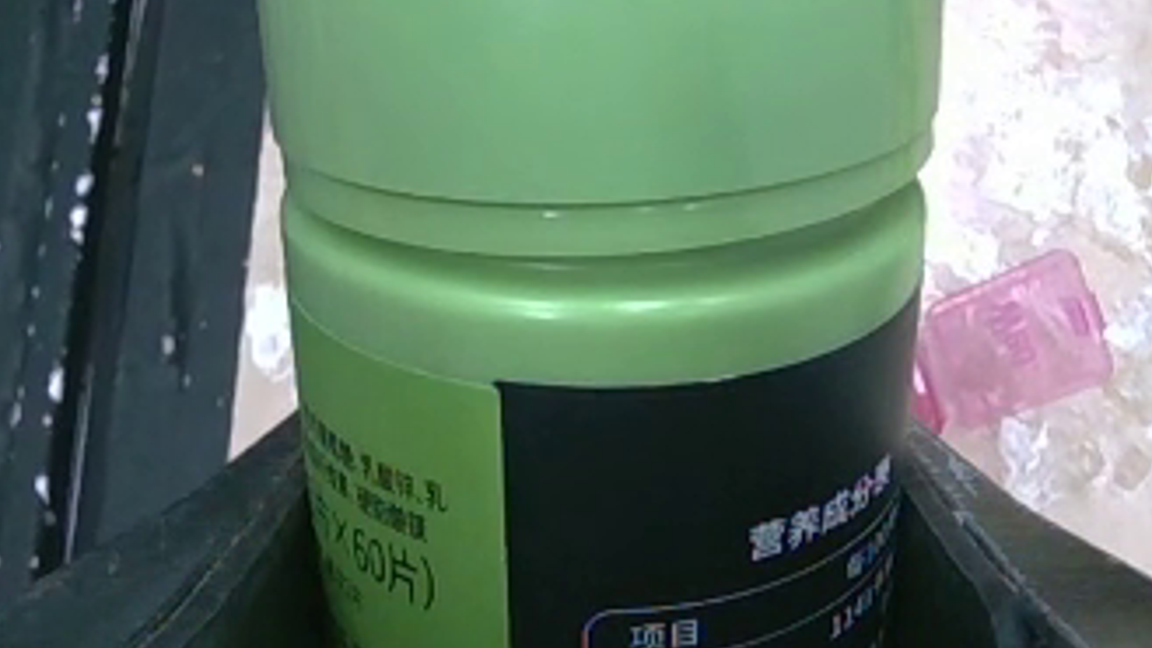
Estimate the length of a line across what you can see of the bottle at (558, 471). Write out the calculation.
Physical size ≈ 4.3 cm
Edge pixels: (309, 471), (891, 471)
Apparent size = 891 − 309 = 582 px
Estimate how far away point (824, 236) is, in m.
0.089
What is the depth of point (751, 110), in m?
0.082
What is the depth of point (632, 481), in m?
0.090
